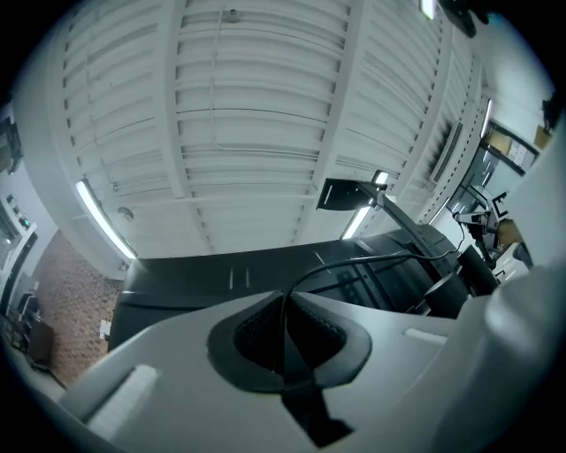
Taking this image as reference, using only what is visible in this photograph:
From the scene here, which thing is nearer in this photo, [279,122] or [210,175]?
[279,122]

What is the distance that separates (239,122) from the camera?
0.970 meters

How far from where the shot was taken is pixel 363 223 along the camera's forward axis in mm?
2570

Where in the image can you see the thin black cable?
(354,261)

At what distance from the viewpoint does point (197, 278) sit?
0.707 feet

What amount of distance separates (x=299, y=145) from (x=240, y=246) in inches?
67.08

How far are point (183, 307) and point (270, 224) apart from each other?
178.8 cm

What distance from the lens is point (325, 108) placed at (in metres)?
1.009

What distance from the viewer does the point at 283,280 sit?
23.0 centimetres

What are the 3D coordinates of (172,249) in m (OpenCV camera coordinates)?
(-1.706, 0.356, 1.728)

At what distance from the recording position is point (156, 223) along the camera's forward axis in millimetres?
1366

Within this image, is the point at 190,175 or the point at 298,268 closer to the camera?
the point at 298,268

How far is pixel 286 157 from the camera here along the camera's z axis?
130.6 centimetres

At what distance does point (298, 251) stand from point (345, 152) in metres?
1.602

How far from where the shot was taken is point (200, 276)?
0.220 m

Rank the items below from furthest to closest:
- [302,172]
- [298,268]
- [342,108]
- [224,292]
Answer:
[302,172] > [342,108] > [298,268] > [224,292]

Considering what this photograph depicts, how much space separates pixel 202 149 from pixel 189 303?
1.355 m

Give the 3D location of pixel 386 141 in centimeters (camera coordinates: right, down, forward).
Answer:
(141.4, -114.5, 133.1)
